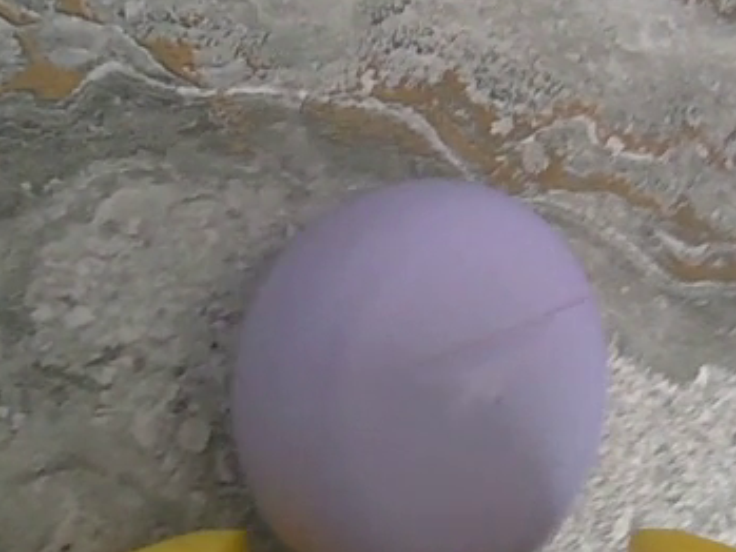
> Camera-to-lavender case at (420, 384) range?
Approximately 9.2 cm.
> Checking: how far is the surface at (233, 510) from my camera right now?
Approximately 10.1 cm.
> What distance is the surface at (36, 22) from the camera at?
Approximately 9.8 cm.
> How far into the scene is the surface at (7, 456), counting from the camera?
Approximately 9.2 cm.
> What's the depth to the surface at (55, 1)?
Approximately 9.9 cm.
> Which one is more distant from the lens: the surface at (705, 112) or the surface at (53, 399)?
The surface at (705, 112).
> Find the depth of the surface at (591, 97).
Approximately 13.3 cm.
> Give me the direct distance from the surface at (591, 97) to the surface at (233, 510).
Approximately 8.5 cm.
